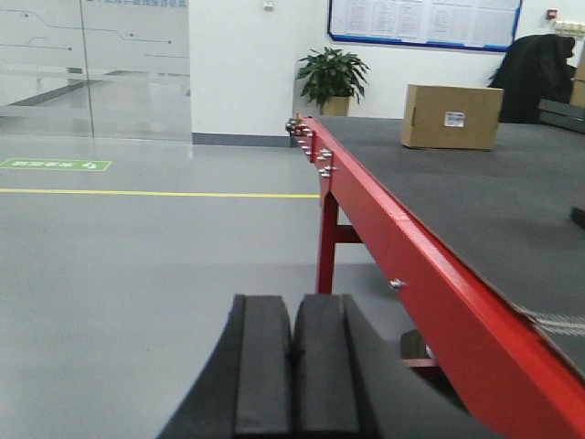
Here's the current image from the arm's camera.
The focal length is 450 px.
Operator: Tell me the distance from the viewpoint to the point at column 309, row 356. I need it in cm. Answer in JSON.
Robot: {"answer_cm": 9.8}
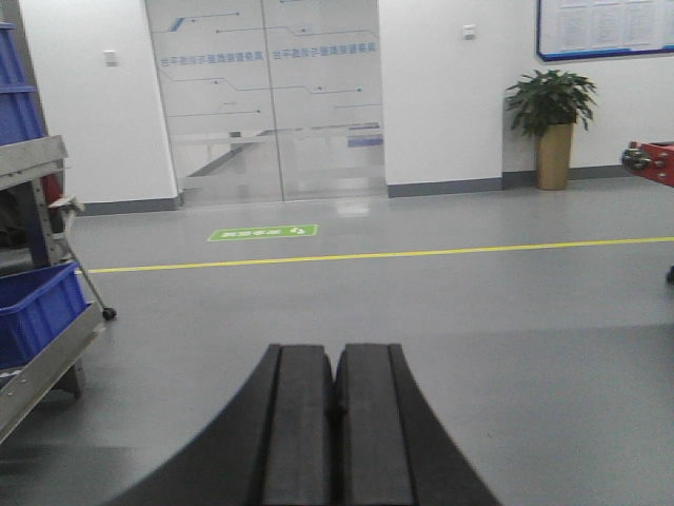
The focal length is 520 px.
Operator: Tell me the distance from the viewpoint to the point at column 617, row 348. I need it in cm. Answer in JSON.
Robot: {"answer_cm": 184.9}
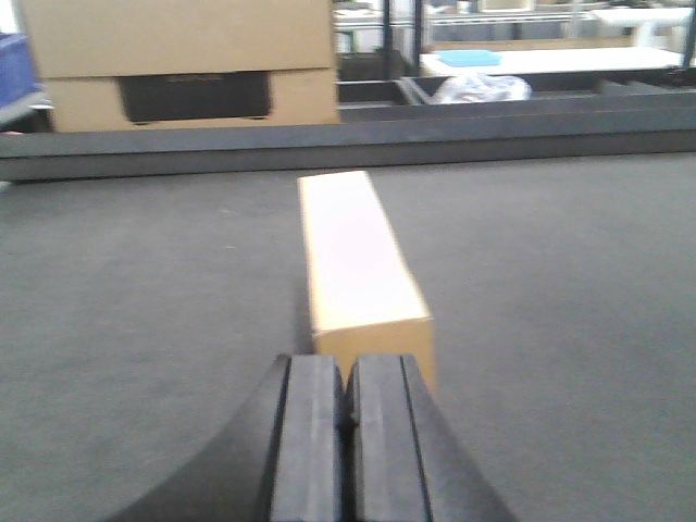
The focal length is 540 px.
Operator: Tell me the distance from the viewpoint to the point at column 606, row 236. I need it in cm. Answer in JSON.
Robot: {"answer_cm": 65.1}
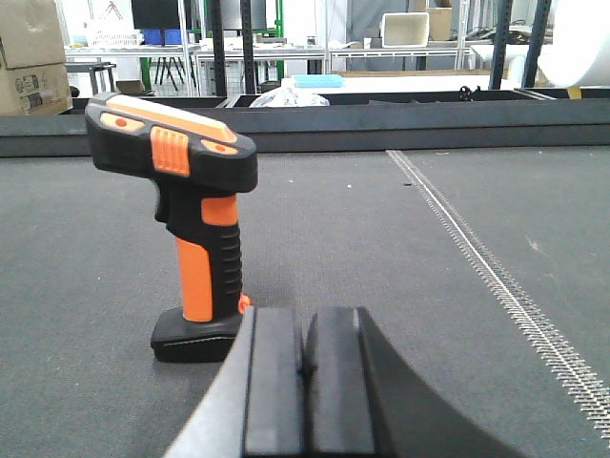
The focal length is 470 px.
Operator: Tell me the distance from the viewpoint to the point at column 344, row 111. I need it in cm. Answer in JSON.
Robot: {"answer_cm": 87.4}
